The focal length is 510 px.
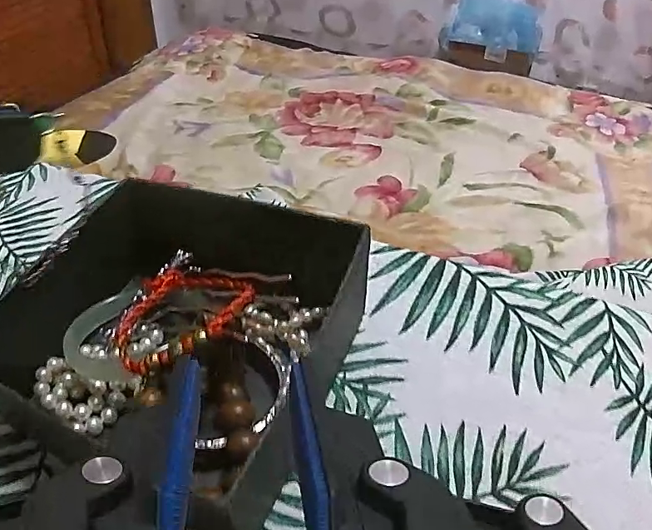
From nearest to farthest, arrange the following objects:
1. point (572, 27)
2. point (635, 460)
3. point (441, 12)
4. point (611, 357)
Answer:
point (635, 460), point (611, 357), point (572, 27), point (441, 12)

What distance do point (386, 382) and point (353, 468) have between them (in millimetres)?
138

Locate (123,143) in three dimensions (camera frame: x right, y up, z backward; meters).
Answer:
(-0.385, 0.235, -0.911)

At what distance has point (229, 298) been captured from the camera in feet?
0.68

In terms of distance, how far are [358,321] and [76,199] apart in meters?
0.22

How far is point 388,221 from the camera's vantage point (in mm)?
774

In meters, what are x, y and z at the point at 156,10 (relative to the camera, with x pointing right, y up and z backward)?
(-0.767, 1.210, -2.116)

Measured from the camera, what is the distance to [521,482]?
18.4 cm

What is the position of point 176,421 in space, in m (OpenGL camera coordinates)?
(-0.028, -0.031, -0.094)

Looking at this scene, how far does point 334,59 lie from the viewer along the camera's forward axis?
4.308ft

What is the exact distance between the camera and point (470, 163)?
0.92 meters

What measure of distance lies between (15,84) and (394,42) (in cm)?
145.3

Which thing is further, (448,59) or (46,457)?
(448,59)

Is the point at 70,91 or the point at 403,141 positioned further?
the point at 70,91

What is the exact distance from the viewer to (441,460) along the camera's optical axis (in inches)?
7.62

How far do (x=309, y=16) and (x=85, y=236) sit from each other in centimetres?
199.9

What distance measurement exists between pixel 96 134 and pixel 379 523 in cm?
79.4

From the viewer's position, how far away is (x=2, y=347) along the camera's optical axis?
18.3cm

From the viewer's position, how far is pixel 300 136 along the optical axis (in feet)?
3.27

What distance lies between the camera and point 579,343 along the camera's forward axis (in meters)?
0.23

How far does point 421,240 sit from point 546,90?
2.408 ft

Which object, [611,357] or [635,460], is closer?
[635,460]

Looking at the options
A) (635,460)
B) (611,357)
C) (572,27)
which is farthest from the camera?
(572,27)
